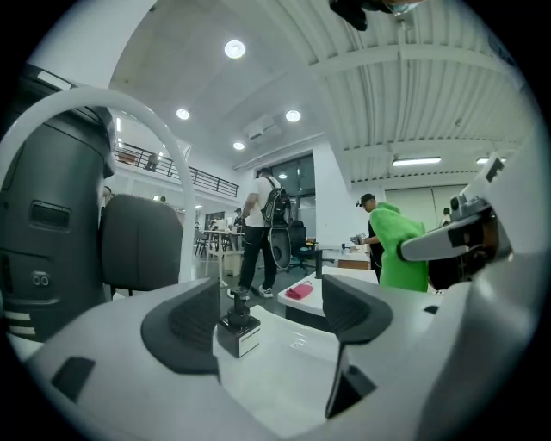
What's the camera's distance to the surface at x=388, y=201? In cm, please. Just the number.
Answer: 343.0
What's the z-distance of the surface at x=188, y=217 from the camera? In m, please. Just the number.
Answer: 0.155
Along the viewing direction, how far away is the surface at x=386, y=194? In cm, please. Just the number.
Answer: 349.8
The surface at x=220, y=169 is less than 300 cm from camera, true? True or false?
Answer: False.
